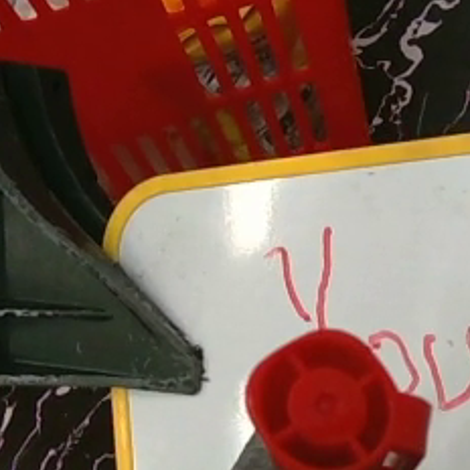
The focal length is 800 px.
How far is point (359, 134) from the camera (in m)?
0.428
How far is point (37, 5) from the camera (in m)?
0.336
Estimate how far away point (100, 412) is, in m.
0.456
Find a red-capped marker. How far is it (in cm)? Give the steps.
Pixel: (343, 436)
Edge pixels: (272, 454), (399, 391)
Apparent size = √((399 − 272)² + (454 − 391)²) = 142 px
Physical size ≈ 1.2 cm
Depth = focal length × physical size / apparent size = 800 × 1.2 / 142 = 6.8 cm
